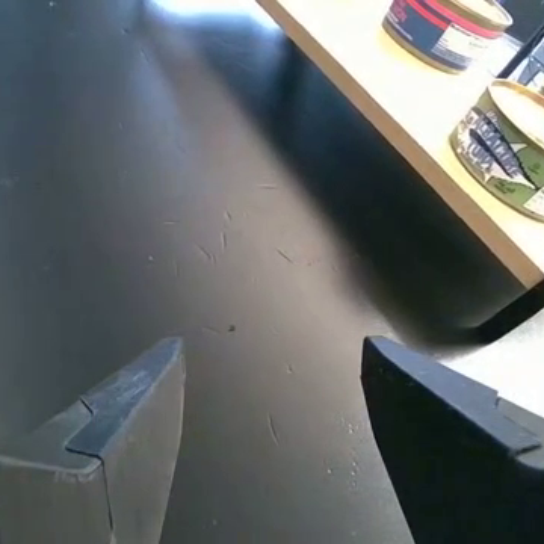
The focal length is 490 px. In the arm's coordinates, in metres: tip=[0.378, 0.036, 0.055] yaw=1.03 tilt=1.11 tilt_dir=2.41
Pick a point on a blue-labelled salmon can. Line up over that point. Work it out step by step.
Blue-labelled salmon can: at (445, 29)
Going straight down, the gripper lands at: (193, 461)
Offset right in the picture ~ 0.144 m
Offset up in the picture ~ 0.292 m
Picture right, in the arm's axes = (cos(yaw), sin(yaw)) = (cos(1.03), sin(1.03)) = (0.515, 0.857)
Picture up, in the arm's axes = (-sin(yaw), cos(yaw)) = (-0.857, 0.515)
Move = offset right * picture right + offset up * picture up = 0.144 * (0.515, 0.857) + 0.292 * (-0.857, 0.515) = (-0.176, 0.274) m
New position = tip + move = (0.378, 0.036) + (-0.176, 0.274) = (0.202, 0.310) m
Distance to move = sqrt((-0.176)**2 + 0.274**2) = 0.326 m
Lined up before moving (within 0.02 m)? 0.326 >= 0.02, so no
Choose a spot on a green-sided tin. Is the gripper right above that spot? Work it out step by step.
Green-sided tin: at (532, 156)
Going straight down, the gripper lands at: (193, 461)
Offset right in the picture ~ 0.146 m
Offset up in the picture ~ 0.145 m
Picture right, in the arm's axes = (cos(yaw), sin(yaw)) = (cos(1.03), sin(1.03)) = (0.515, 0.857)
Picture up, in the arm's axes = (-sin(yaw), cos(yaw)) = (-0.857, 0.515)
Move = offset right * picture right + offset up * picture up = 0.146 * (0.515, 0.857) + 0.145 * (-0.857, 0.515) = (-0.049, 0.200) m
New position = tip + move = (0.378, 0.036) + (-0.049, 0.200) = (0.329, 0.236) m
Distance to move = sqrt((-0.049)**2 + 0.200**2) = 0.206 m
Lined up (within 0.02 m)? 0.206 >= 0.02, so no
